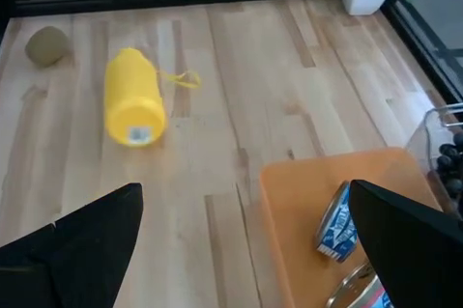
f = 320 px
For the jaws to point directly at the orange tray at pixel (298, 215), the camera frame direction is down.
The lateral correction needed for the orange tray at pixel (298, 215) is to the right.
Moving straight along its axis, the tool tip reaches the level of the orange tray at pixel (298, 215) after 238 mm.
